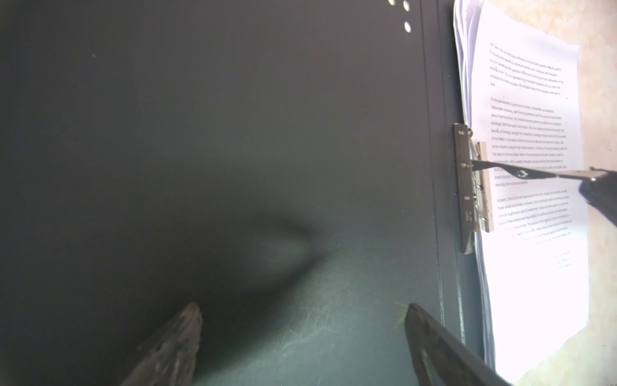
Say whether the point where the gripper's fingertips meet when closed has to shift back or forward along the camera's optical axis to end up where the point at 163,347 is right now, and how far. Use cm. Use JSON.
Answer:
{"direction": "back", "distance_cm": 2.3}

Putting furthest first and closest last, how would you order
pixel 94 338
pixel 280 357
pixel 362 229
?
pixel 362 229
pixel 280 357
pixel 94 338

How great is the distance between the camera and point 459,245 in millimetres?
175

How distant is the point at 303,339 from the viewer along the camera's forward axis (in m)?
0.118

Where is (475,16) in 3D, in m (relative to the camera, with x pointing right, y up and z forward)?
(0.157, 0.148, 0.196)

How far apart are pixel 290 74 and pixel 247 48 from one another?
0.025 m

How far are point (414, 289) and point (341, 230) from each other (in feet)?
0.244

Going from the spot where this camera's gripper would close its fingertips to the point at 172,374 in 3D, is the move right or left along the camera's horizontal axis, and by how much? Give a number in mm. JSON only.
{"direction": "left", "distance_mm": 47}

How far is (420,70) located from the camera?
164 mm

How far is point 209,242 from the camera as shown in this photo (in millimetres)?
102

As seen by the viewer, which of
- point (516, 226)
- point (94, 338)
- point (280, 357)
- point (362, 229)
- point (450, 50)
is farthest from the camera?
point (516, 226)

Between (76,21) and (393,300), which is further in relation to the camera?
(393,300)

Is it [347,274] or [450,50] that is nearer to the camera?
[347,274]

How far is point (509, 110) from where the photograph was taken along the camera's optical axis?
0.214 meters

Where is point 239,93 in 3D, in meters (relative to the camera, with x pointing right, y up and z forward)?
(-0.032, 0.047, 0.110)

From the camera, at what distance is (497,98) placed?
0.676ft

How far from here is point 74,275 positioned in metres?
0.083

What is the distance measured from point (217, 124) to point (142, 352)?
8.7cm

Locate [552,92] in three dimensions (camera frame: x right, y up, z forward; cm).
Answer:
(29.5, 10.9, 25.4)

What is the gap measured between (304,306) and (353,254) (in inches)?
1.59

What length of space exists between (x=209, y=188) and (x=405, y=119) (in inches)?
5.45

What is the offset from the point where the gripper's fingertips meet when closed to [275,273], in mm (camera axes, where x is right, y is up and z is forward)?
(-14, 10, 20)

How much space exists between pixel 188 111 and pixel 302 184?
65mm

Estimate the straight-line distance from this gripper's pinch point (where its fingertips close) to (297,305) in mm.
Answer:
25

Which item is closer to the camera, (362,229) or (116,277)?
(116,277)

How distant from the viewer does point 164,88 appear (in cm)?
9.7

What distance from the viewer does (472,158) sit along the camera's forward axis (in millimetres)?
183
